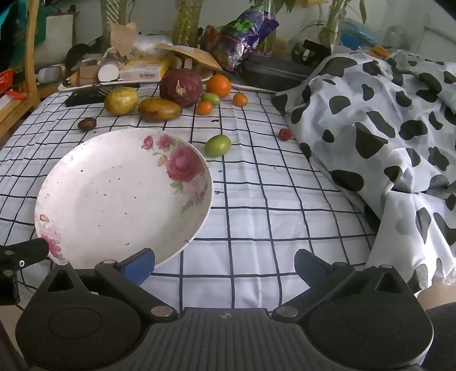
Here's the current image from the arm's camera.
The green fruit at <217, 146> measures 3.7 cm across.
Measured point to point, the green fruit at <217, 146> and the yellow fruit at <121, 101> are 19.1 cm apart.
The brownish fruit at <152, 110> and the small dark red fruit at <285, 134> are 22.1 cm apart.
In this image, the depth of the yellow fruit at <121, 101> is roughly 30.1 cm.
